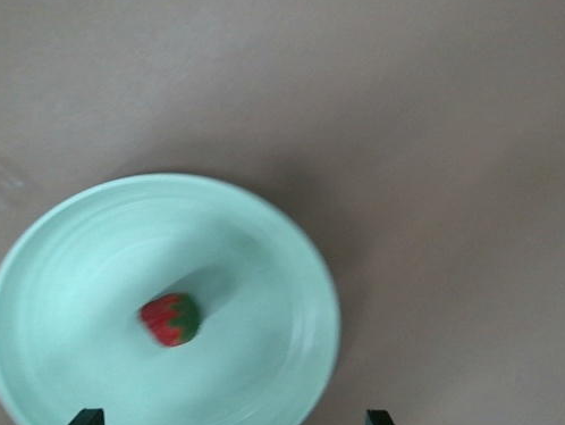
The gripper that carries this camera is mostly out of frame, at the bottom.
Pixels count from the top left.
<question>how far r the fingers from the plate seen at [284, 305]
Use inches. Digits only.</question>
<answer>4.6</answer>
